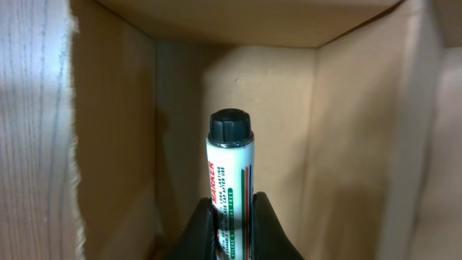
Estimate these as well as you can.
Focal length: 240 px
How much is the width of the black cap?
1.2 cm
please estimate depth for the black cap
6.8 cm
